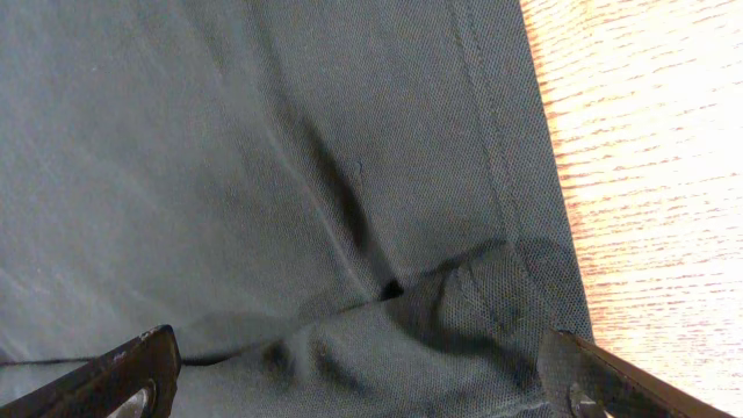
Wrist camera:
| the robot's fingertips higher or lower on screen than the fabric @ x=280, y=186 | lower |
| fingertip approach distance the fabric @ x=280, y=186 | 7 centimetres |
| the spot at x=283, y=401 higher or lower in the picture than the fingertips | lower |
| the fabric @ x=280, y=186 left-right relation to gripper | left |
